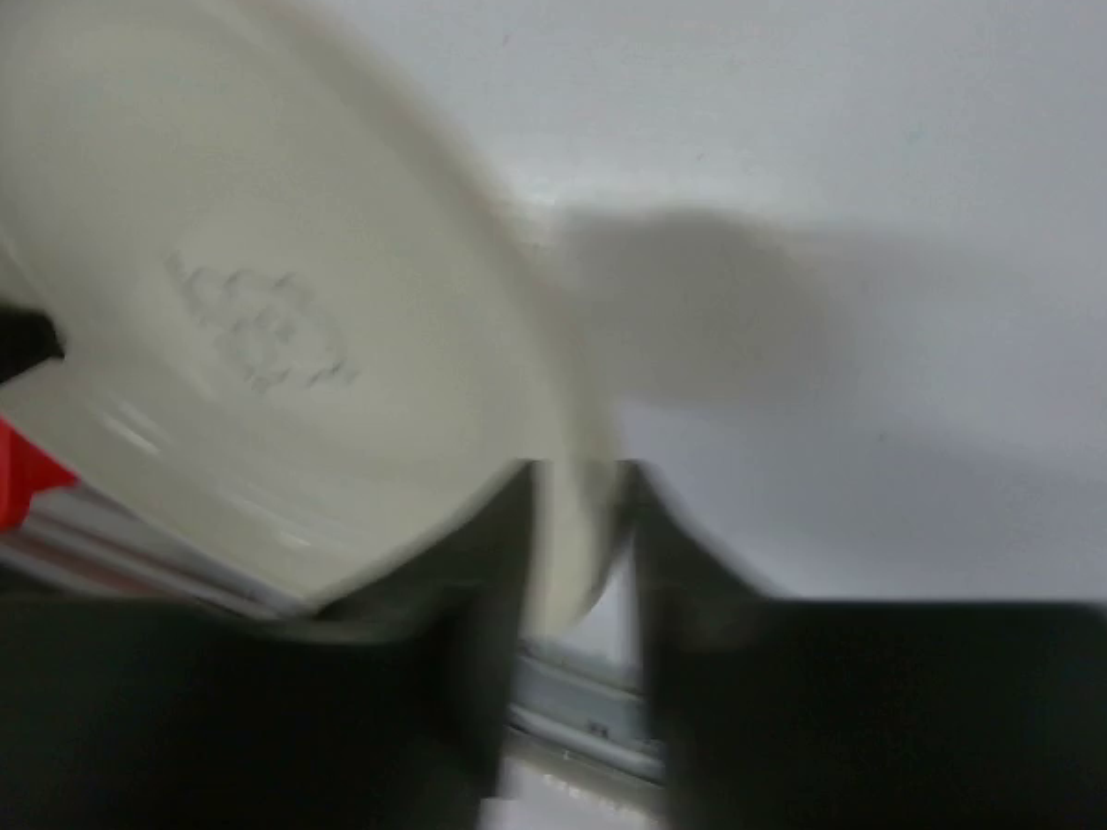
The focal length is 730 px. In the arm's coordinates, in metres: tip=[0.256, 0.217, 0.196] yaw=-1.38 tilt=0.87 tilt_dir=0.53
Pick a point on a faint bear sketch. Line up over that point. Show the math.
Faint bear sketch: at (278, 335)
Spot straight below the gripper: (750, 403)
Gap right in the picture ≈ -0.077 m
Gap up in the picture ≈ 0.029 m
Picture right, in the arm's axes = (cos(yaw), sin(yaw)) = (cos(-1.38), sin(-1.38)) = (0.190, -0.982)
Picture up, in the arm's axes = (-sin(yaw), cos(yaw)) = (0.982, 0.190)
Move = gap right × picture right + gap up × picture up = -0.077 × (0.190, -0.982) + 0.029 × (0.982, 0.190) = (0.014, 0.081) m
Goal = tip + move = (0.256, 0.217) + (0.014, 0.081) = (0.270, 0.298) m
Distance to move = √(0.014² + 0.081²) = 0.082 m
Already lined up (within 0.02 m)? 0.082 ≥ 0.02, so no
